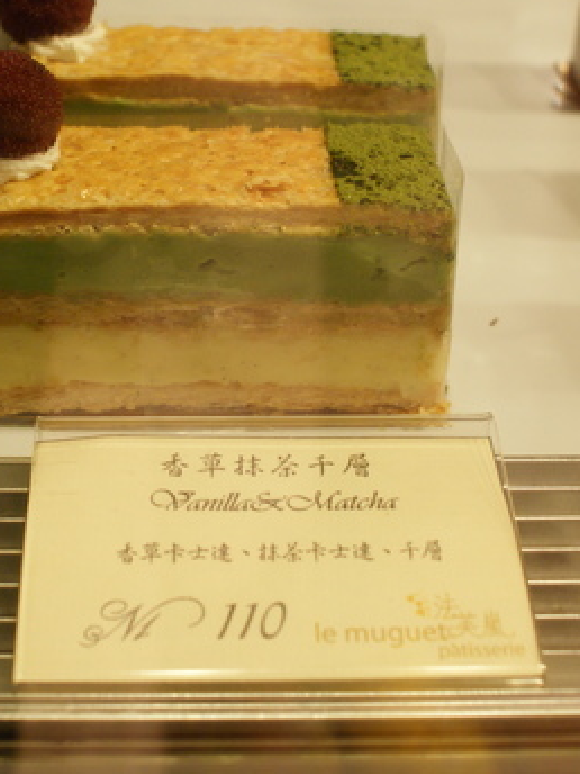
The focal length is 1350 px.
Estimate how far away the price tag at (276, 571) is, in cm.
25.8
